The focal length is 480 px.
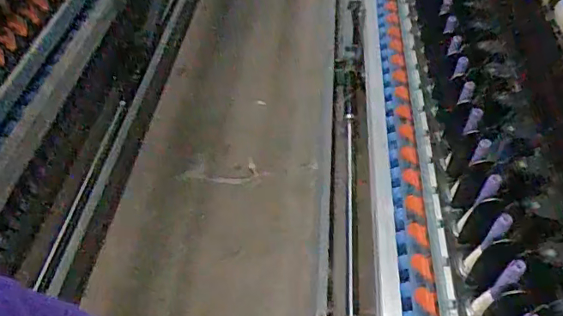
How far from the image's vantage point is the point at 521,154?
70.7 cm

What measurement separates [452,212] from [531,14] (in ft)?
1.071

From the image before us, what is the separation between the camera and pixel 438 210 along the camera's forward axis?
837 mm

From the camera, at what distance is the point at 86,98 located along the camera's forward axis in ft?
5.577

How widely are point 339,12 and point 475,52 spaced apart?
1278 millimetres

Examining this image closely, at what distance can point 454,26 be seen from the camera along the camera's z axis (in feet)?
3.175

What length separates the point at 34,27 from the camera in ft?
4.538

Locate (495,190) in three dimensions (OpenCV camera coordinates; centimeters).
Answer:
(31.5, 4.7, 71.2)

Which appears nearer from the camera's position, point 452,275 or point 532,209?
point 532,209

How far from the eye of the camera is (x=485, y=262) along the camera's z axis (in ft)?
2.267

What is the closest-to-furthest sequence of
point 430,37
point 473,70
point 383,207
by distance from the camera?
point 473,70, point 430,37, point 383,207

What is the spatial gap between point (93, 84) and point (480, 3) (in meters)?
1.314

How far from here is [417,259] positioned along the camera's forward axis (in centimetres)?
89.8

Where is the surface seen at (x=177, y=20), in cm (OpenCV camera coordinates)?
(-40.4, -53.4, 187.5)

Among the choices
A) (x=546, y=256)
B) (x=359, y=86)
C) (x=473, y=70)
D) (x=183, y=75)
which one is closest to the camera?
(x=546, y=256)

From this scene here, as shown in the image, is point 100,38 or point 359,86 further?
point 359,86

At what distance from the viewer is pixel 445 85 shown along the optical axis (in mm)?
934

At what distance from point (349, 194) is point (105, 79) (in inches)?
40.52

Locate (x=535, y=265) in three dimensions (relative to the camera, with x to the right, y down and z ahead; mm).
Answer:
(308, 130, 586)

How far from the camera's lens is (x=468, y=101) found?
845 millimetres

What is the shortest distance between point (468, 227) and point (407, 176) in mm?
334

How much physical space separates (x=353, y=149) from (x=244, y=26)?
92.1cm

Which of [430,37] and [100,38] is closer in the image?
[430,37]
